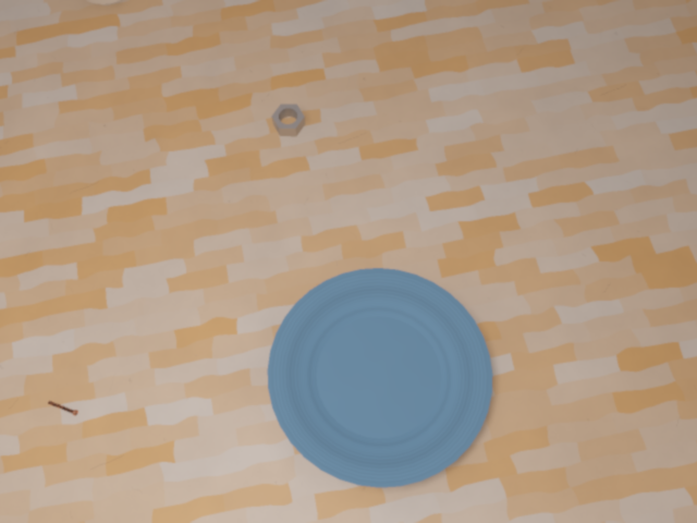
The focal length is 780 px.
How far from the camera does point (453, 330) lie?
62.2cm

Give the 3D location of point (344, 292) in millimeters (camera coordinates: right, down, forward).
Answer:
(-3, 25, 633)

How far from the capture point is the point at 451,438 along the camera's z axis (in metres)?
0.587

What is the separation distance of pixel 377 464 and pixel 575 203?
11.15 inches

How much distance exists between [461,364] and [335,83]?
29.0 cm

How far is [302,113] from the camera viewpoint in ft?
2.291

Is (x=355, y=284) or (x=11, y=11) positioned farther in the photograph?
(x=11, y=11)

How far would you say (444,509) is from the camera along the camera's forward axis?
58.0cm

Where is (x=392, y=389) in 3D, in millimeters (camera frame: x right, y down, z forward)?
(34, 100, 610)

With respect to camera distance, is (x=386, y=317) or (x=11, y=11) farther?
(x=11, y=11)

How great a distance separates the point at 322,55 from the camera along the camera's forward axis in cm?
74.0

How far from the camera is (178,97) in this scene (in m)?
0.721

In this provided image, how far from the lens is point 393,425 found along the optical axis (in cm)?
60.0

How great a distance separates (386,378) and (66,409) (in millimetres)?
252

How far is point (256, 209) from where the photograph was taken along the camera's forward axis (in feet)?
2.217

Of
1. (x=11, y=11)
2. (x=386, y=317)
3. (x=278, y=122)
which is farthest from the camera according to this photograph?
(x=11, y=11)

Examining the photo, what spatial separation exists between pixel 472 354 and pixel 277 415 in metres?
0.158

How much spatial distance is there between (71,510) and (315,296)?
246mm

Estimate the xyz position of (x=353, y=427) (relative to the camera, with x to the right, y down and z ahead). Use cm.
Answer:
(0.4, 12.7, 59.9)

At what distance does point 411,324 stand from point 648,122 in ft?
0.954

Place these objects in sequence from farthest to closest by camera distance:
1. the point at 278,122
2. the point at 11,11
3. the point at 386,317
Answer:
the point at 11,11
the point at 278,122
the point at 386,317

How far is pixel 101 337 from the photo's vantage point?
63.0cm
